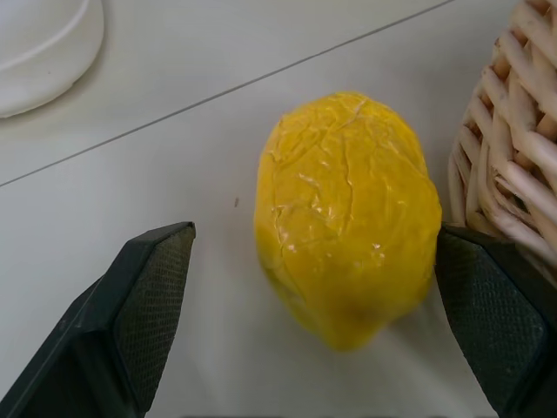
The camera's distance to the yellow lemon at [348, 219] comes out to 75 millimeters.
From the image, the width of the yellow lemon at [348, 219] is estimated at 45 millimeters.
